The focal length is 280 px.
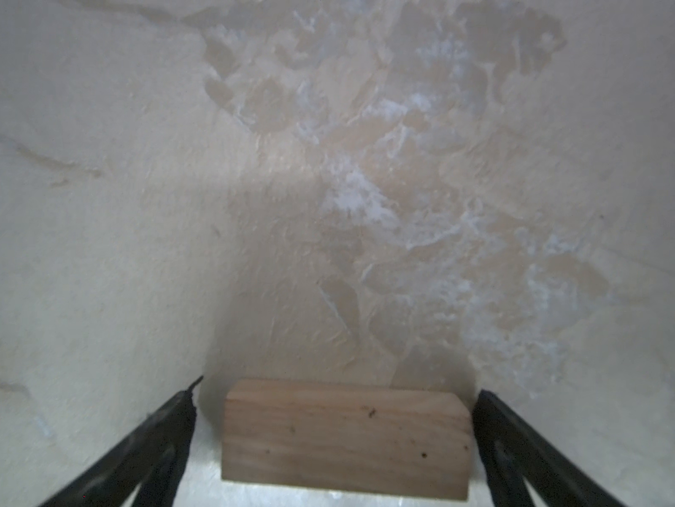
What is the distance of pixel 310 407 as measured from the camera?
0.285ft

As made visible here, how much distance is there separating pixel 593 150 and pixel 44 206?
0.651ft

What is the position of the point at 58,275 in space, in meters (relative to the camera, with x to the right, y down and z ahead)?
(-0.103, 0.008, 0.104)

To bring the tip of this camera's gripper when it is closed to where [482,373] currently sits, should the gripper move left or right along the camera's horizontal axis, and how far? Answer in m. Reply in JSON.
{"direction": "right", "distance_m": 0.052}

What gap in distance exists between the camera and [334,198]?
10.2 cm

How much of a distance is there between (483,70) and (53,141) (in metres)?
0.159

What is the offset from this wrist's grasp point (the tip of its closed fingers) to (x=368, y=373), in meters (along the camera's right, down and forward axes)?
(0.013, -0.010, 0.006)

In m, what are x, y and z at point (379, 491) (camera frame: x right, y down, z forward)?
(0.013, 0.067, 0.087)

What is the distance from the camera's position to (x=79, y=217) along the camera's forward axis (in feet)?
0.342

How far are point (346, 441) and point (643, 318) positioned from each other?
10.7 centimetres

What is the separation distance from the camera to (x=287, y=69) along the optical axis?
0.335 ft

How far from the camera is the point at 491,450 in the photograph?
0.284ft

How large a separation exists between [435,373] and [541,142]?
84 mm

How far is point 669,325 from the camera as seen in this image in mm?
98

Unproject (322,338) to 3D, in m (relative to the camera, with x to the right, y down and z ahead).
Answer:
(-0.006, 0.028, 0.102)

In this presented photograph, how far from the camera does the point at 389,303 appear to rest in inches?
3.98

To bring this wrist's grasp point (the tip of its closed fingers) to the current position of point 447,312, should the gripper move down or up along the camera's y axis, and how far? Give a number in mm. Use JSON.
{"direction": "up", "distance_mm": 30}

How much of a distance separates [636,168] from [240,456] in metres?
0.158

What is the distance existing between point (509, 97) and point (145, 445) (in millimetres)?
148

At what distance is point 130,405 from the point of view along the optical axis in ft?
0.340

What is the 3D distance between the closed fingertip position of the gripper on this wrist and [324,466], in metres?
0.014

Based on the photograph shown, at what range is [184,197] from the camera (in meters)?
0.103
